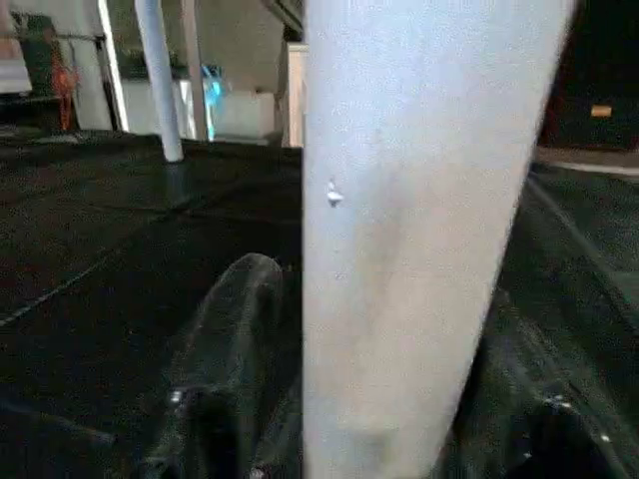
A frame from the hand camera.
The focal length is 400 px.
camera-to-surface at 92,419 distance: 0.166 metres
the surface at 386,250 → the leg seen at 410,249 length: 0.004 metres
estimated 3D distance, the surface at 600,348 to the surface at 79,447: 0.261 metres
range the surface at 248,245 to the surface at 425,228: 0.273 metres
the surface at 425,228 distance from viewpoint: 0.062 metres
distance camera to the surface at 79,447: 0.151 metres
